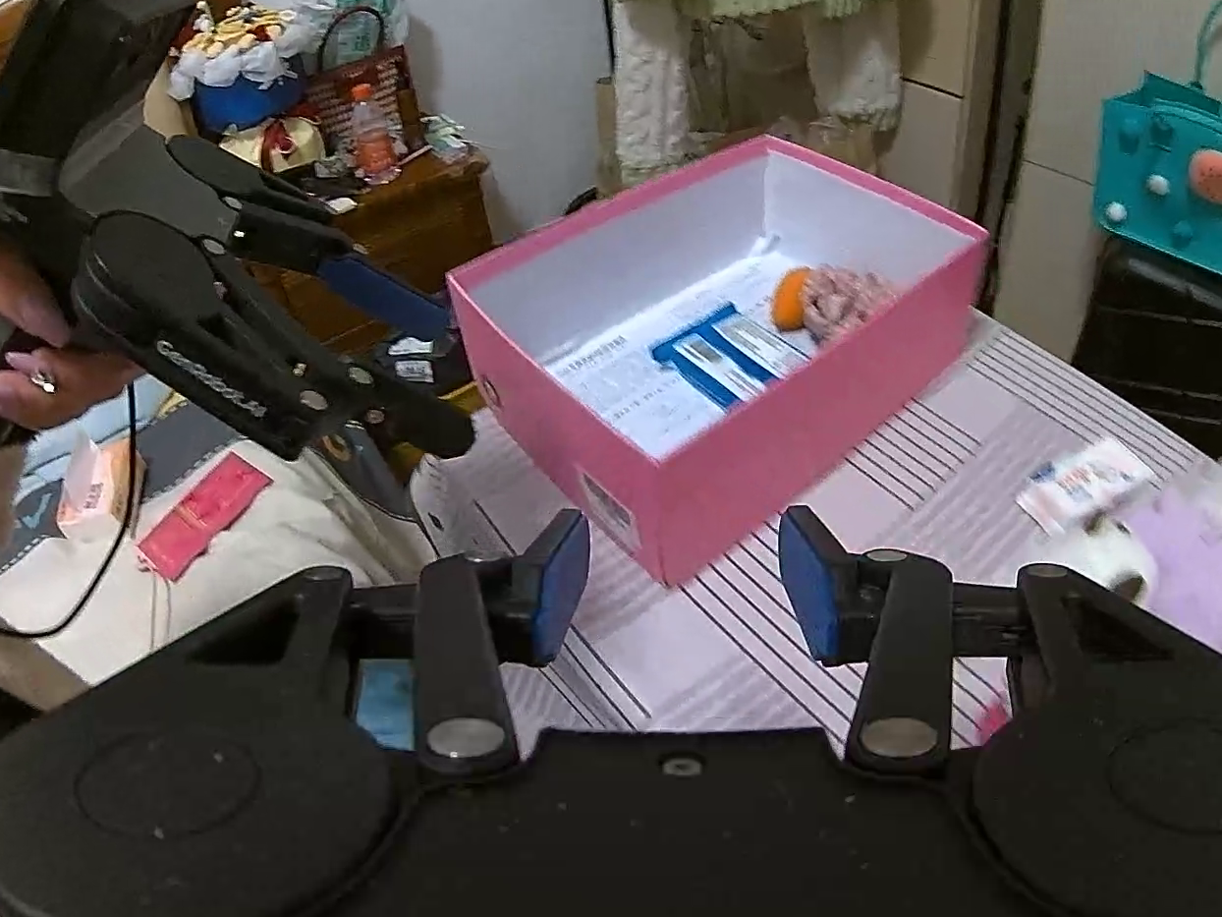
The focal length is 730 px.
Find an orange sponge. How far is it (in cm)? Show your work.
Location: (787, 299)
Edges: (785, 331), (793, 269)
Size in the image = sqrt((793 - 785)**2 + (331 - 269)**2) = 63 px
Actual size ~ 4.6 cm
Distance from the camera = focal length * actual size / size in the image = 730 * 4.6 / 63 = 53.3 cm
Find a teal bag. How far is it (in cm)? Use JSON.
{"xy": [1201, 179], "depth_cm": 71.4}
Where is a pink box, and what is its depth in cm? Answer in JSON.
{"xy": [759, 205], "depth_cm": 59.8}
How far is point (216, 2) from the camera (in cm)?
101.2
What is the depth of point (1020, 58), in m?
1.053
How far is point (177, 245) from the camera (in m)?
0.175
